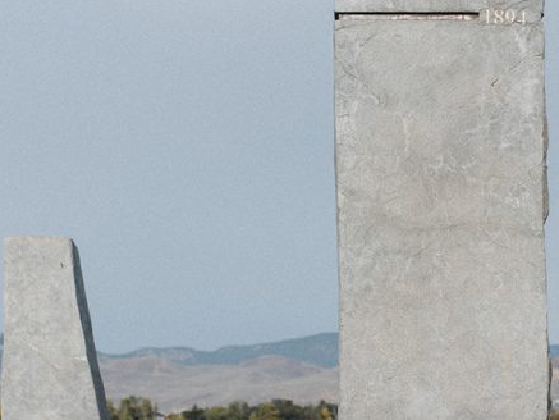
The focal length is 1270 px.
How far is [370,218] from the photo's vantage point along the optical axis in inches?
301

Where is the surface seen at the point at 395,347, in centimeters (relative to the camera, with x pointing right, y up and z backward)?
(70, -82, -753)

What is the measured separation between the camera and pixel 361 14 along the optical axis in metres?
7.76

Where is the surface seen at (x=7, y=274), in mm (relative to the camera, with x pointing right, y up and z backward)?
(-3119, -751, -14770)

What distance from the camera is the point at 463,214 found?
25.1 feet

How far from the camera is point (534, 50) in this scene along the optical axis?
7707 mm

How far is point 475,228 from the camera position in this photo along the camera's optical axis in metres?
7.63

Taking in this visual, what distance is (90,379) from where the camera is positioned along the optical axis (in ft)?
48.0

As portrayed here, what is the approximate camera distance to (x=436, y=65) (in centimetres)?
774

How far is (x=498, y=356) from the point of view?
24.6 feet

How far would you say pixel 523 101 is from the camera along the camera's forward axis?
7687 millimetres

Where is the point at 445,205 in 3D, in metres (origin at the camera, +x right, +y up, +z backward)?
(1.01, 0.03, -7.66)
